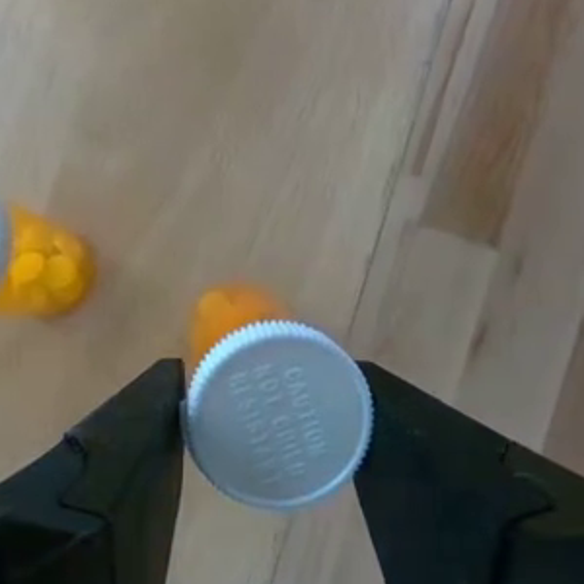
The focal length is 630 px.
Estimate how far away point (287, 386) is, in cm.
8.8
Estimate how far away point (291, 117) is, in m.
0.156
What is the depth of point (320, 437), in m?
0.088
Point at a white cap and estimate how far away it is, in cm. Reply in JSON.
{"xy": [277, 411], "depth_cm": 8.9}
